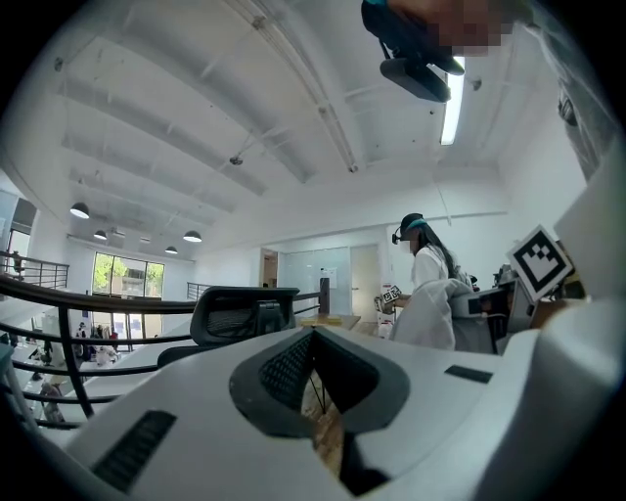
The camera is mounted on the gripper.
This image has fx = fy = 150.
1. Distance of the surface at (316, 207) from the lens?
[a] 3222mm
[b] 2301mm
a
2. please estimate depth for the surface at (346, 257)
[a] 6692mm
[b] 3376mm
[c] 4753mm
c
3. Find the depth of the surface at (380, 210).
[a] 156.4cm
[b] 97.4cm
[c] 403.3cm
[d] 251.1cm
d
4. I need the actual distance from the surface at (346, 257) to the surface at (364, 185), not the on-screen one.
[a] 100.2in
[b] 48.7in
a
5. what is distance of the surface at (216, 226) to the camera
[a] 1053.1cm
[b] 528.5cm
b
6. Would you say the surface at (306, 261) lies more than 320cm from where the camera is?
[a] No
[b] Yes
b
